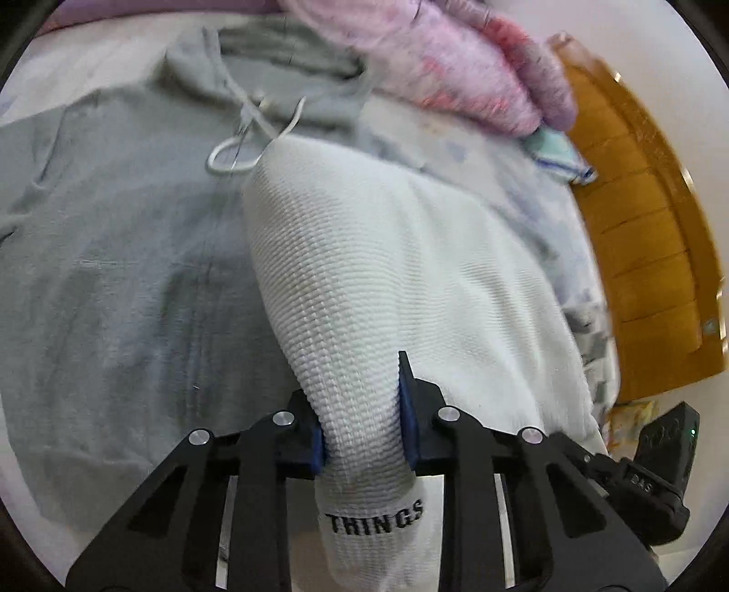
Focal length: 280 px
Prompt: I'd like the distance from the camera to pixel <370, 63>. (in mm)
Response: 345 millimeters

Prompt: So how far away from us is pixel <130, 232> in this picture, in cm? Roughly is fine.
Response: 15 centimeters

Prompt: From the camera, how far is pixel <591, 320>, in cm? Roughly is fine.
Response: 30 centimeters

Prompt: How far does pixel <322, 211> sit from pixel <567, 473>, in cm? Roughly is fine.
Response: 11 centimeters

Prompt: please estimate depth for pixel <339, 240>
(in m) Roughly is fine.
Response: 0.09 meters

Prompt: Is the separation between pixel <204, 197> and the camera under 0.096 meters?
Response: no

